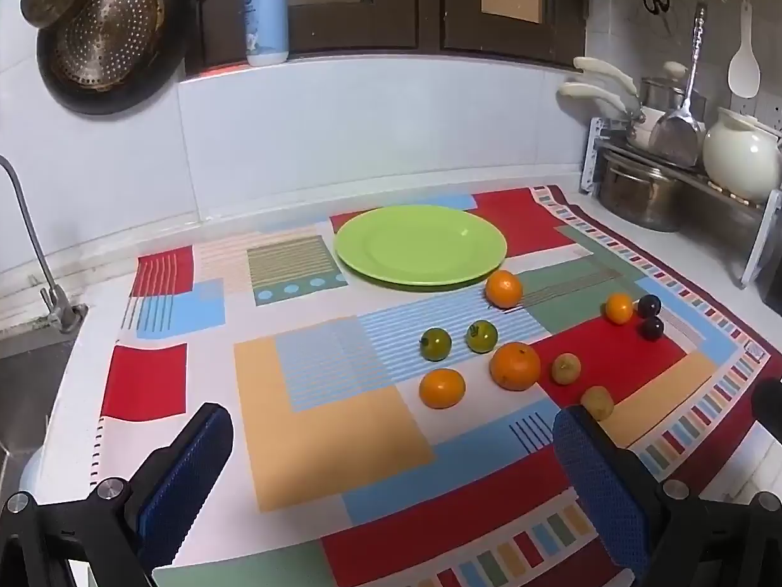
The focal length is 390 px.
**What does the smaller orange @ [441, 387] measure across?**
35 millimeters

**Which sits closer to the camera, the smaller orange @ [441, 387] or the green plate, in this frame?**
The smaller orange

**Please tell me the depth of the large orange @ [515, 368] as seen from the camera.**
290 millimeters

